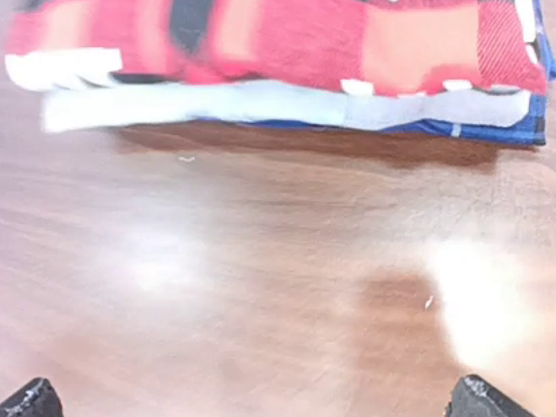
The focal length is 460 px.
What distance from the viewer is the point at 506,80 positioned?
0.120m

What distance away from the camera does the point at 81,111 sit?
22.4 cm

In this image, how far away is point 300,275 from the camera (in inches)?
8.65

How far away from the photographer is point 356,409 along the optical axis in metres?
0.196

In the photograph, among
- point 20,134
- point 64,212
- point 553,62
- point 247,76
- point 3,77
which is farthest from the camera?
point 3,77

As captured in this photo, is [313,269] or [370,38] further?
[313,269]

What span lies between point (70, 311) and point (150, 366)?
0.067m

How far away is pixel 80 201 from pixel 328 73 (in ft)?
0.653

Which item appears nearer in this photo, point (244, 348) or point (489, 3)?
point (489, 3)

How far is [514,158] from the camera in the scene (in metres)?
0.199

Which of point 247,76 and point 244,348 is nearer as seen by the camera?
point 247,76

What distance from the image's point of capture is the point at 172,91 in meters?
0.192

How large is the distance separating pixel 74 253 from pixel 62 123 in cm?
8.3

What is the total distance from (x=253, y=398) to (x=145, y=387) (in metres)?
0.063

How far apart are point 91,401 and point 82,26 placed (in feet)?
0.677

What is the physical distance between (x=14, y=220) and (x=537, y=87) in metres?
0.322

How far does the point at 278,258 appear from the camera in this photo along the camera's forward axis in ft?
0.739

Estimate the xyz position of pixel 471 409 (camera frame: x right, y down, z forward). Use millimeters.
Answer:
(43, 45, 89)

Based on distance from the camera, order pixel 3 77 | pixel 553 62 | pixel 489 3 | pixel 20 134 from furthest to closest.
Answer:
pixel 3 77 > pixel 20 134 > pixel 553 62 > pixel 489 3

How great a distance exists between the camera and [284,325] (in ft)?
0.710

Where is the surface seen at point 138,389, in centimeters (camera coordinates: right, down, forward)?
(-7.5, 10.1, 23.2)

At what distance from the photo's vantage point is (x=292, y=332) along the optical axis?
0.703 ft

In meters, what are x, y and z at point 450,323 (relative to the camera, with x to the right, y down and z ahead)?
(0.077, 0.052, 0.193)
